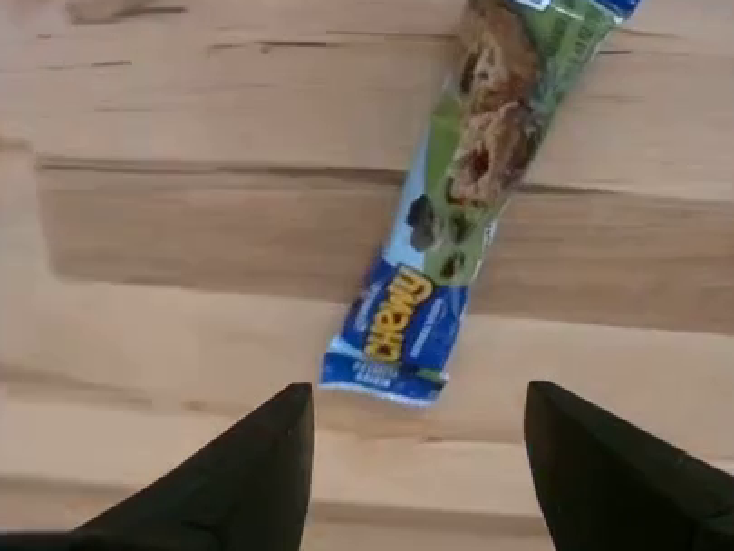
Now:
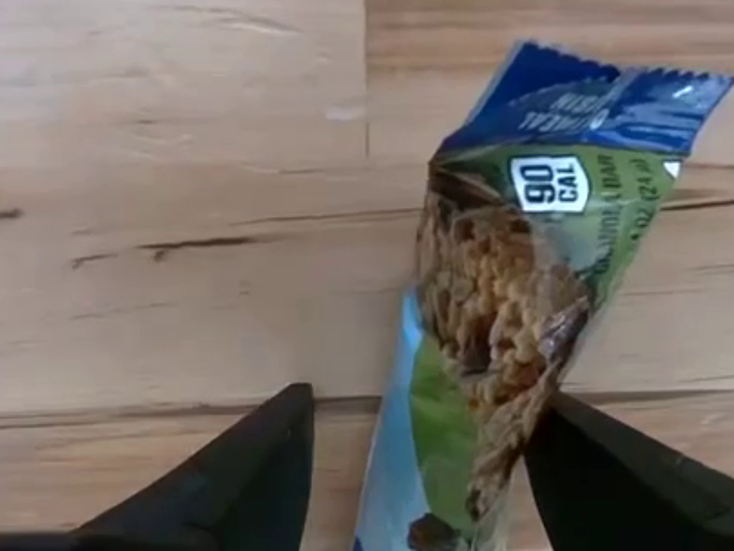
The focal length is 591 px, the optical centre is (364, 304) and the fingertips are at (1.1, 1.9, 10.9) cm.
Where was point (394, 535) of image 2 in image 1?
[400, 219]
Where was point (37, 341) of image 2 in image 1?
[173, 105]
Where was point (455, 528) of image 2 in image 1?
[436, 211]
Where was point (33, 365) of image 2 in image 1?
[166, 123]
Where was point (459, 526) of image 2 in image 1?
[438, 209]
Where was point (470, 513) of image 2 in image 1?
[446, 196]
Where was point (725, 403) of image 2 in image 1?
[613, 202]
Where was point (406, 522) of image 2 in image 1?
[408, 206]
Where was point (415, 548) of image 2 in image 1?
[410, 223]
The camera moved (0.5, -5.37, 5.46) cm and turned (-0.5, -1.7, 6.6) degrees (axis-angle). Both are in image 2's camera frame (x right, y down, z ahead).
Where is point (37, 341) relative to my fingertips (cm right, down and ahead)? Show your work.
In image 1: (173, 105)
Lens distortion: small
Without the rotation = (173, 105) rotated by (0.5, 1.7, -6.6) degrees = (170, 123)
Parallax in y = 123 - 341 = -218 px
Pixels from centre = 123 - 304 = -181 px
Depth = (focal length × move down - pixels from centre × move ahead) / parallax = (591 × (-5.37) - (-181) × 5.46) / (-218) = (-3173.67 - (-988.26)) / (-218) = -2185.41 / (-218) = 10.0 cm
Right of the camera = (x - centre x) × depth / focal length = (37 - 364) × 10.0 / 591 = -5.5 cm
Down from the camera = (y - centre y) × depth / focal length = (341 - 304) × 10.0 / 591 = 0.6 cm
Offset = (right, down, depth) - fingertips = (-5.5, 0.6, 10.0) - (1.1, 1.9, 10.9) = (-6.6, -1.3, -0.9) cm
Between the fingers? no
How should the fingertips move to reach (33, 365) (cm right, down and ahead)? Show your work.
In image 1: (166, 123)
Lens distortion: small
Without the rotation = (166, 123) rotated by (0.5, 1.7, -6.6) degrees = (165, 142)
Parallax in y = 142 - 365 = -223 px
Pixels from centre = 142 - 304 = -162 px
Depth = (focal length × move down - pixels from centre × move ahead) / parallax = (591 × (-5.37) - (-162) × 5.46) / (-223) = (-3173.67 - (-884.52)) / (-223) = -2289.15 / (-223) = 10.3 cm
Right of the camera = (x - centre x) × depth / focal length = (33 - 364) × 10.3 / 591 = -5.8 cm
Down from the camera = (y - centre y) × depth / focal length = (365 - 304) × 10.3 / 591 = 1.1 cm
Offset = (right, down, depth) - fingertips = (-5.8, 1.1, 10.3) - (1.1, 1.9, 10.9) = (-6.9, -0.8, -0.6) cm
Between the fingers? no
